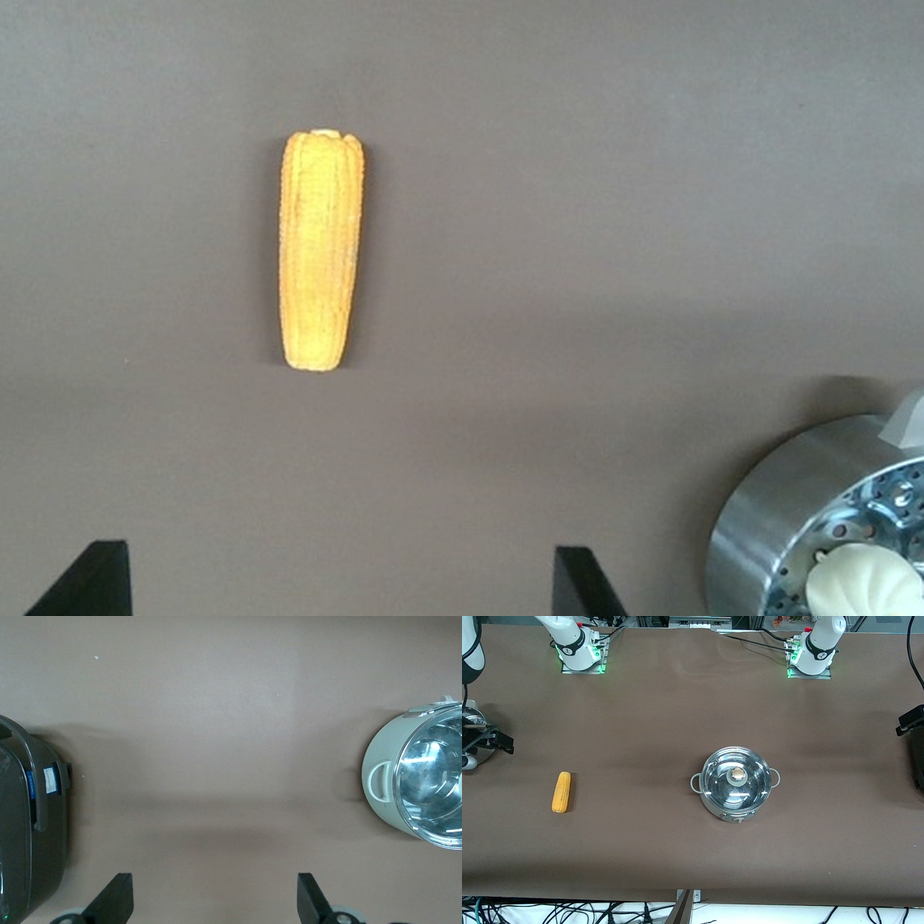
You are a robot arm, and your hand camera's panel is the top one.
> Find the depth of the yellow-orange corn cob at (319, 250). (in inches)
17.6 inches
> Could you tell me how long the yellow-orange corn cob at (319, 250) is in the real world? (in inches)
6.1 inches
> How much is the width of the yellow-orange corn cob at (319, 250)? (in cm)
5.0 centimetres
